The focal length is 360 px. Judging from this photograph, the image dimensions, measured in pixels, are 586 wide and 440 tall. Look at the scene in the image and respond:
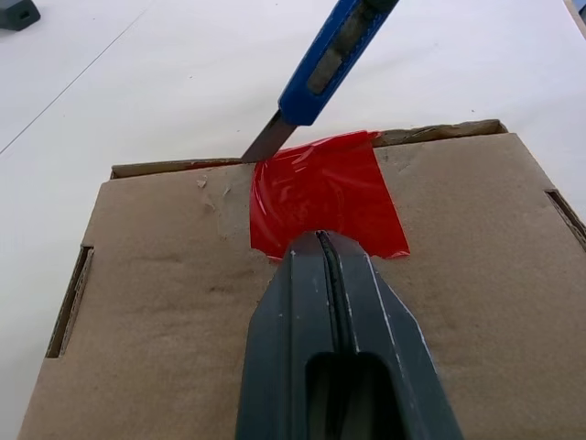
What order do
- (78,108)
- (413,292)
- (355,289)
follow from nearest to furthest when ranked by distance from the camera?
1. (355,289)
2. (413,292)
3. (78,108)

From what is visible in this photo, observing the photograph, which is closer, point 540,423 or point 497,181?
point 540,423

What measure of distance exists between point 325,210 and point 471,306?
0.159 feet

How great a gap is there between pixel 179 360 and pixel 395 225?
6.9cm

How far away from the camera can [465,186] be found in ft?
0.375

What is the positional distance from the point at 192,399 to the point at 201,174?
73mm

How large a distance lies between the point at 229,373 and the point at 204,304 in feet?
0.065

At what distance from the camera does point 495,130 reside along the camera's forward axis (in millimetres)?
138

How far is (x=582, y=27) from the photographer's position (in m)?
0.258

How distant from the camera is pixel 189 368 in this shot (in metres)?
0.086

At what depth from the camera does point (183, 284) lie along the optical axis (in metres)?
0.101

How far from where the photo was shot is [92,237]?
0.115 m

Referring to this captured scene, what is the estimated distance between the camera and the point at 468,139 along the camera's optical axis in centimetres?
12.6

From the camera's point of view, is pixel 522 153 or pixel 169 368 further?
pixel 522 153

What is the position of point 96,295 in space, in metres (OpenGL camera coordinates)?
(-0.055, -0.021, -0.101)

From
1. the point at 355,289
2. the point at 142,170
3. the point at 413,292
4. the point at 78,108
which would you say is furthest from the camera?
the point at 78,108

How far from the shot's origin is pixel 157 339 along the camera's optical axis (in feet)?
0.299

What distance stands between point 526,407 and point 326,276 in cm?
5.1

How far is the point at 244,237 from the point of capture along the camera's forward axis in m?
0.109

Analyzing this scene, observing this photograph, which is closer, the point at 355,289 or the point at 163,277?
the point at 355,289

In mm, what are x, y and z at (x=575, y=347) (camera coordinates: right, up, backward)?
(65, -29, -82)

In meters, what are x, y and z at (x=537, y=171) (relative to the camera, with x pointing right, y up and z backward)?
(0.079, 0.016, -0.116)

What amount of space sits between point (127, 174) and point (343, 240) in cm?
9.2
